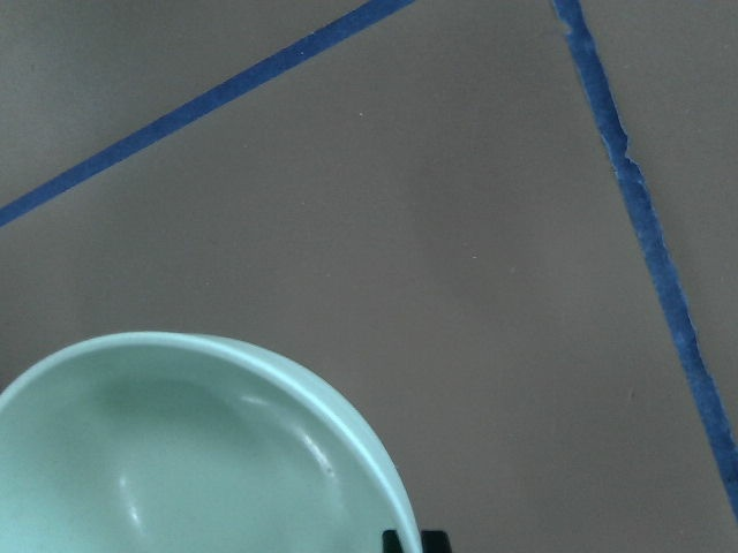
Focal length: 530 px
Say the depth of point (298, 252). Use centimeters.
approximately 27.6 centimeters
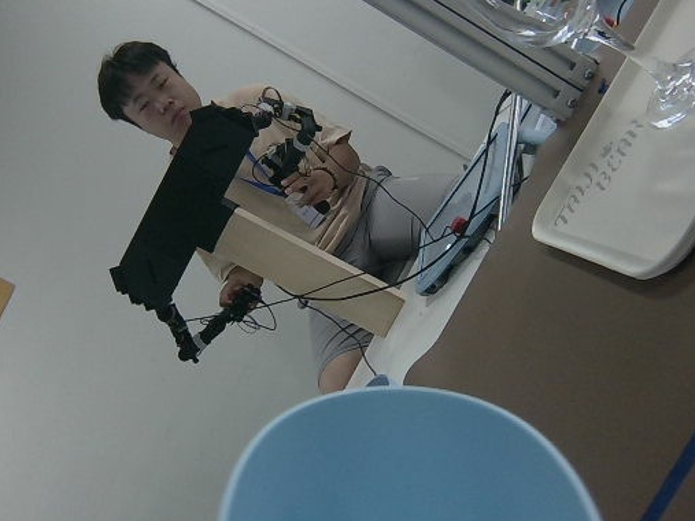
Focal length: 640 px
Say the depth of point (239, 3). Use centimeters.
approximately 242.9 centimeters
